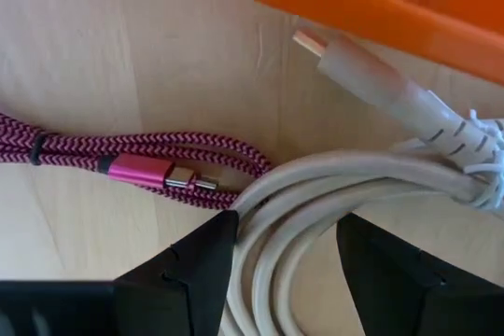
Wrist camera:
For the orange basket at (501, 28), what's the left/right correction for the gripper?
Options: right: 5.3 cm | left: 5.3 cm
right: 5.3 cm
